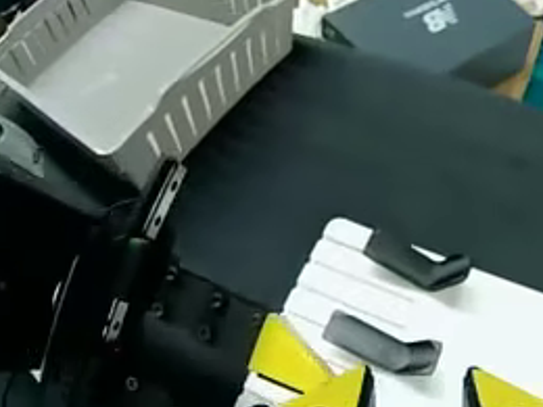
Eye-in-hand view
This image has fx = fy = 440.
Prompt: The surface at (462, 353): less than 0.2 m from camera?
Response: no

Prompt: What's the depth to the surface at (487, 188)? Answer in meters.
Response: approximately 0.314 m

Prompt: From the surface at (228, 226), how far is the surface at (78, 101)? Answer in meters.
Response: approximately 0.274 m

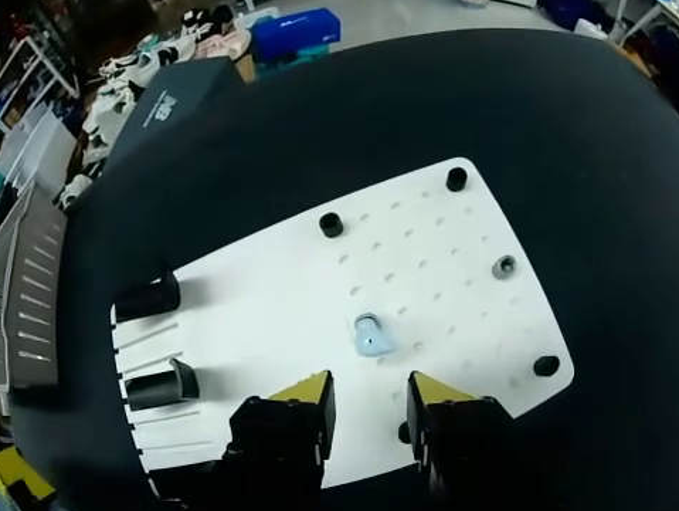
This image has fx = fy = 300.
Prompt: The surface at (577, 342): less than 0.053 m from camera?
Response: no

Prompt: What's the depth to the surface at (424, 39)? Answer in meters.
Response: approximately 0.247 m

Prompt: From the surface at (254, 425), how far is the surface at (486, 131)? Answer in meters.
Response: approximately 0.229 m

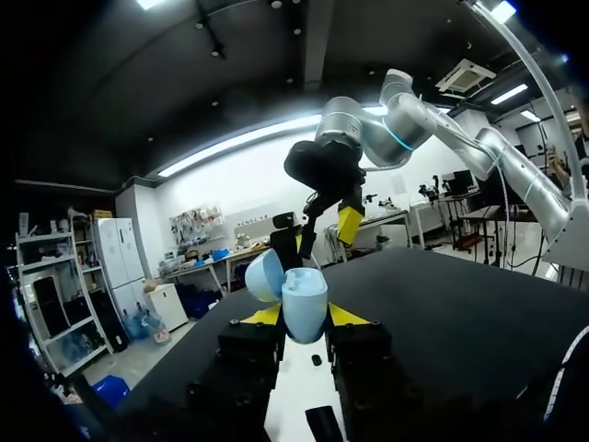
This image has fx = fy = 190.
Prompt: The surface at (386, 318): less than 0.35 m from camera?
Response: yes

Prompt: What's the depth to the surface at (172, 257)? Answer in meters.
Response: approximately 2.940 m

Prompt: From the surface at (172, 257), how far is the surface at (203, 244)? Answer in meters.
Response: approximately 0.719 m

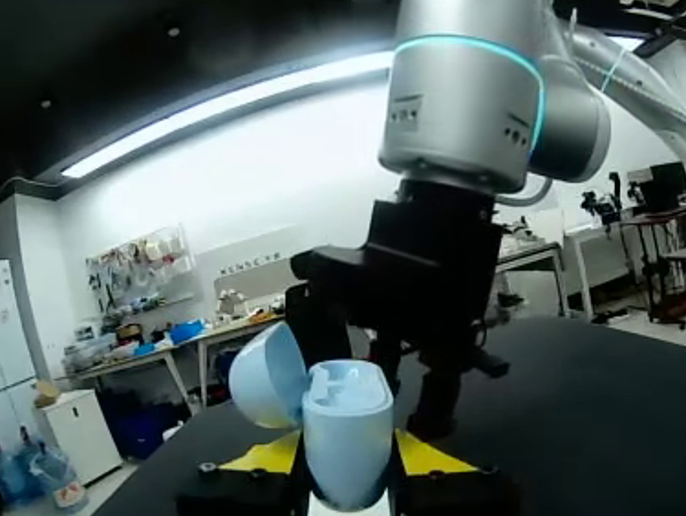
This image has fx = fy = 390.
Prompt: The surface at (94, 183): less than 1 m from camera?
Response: no

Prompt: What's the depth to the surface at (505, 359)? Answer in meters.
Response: approximately 0.493 m

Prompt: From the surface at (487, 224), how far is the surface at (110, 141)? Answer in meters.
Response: approximately 3.353 m

